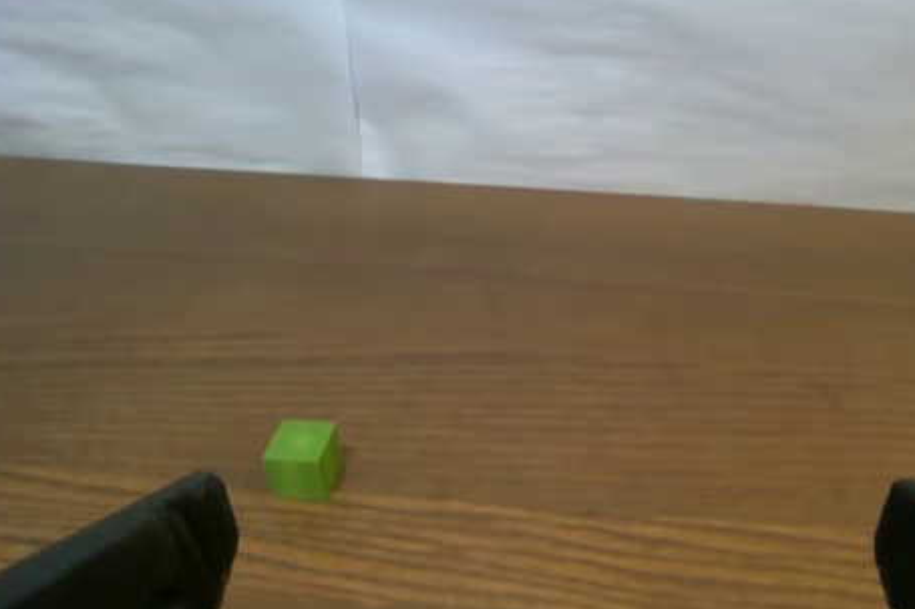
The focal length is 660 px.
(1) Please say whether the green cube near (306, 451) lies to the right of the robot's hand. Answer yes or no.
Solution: no
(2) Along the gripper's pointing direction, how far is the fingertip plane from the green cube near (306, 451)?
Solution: about 16.3 centimetres
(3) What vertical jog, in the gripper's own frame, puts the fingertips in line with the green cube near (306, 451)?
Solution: 12.9 centimetres down
